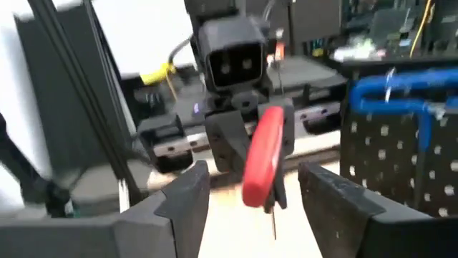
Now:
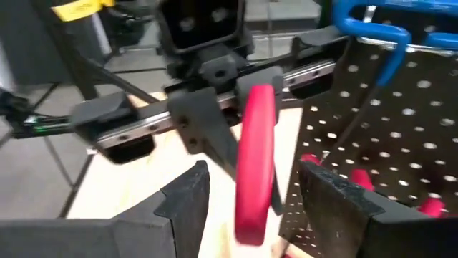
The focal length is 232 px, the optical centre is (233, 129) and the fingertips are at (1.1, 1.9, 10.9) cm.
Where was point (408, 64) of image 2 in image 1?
[440, 124]
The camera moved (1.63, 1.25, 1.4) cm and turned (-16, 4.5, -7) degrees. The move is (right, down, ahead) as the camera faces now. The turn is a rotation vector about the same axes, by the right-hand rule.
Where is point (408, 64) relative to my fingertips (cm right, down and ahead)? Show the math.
In image 1: (440, 124)
Lens distortion: small, but the parallax is too slight for a reliable depth
Depth by eye ≈ 17.0 cm
Right of the camera ≈ 13.0 cm
Down from the camera ≈ -4.9 cm
From the fingertips = (right, down, depth) - fingertips = (13.0, -4.9, 17.0) - (1.1, 1.9, 10.9) = (11.9, -6.8, 6.1) cm
Between the fingers? no
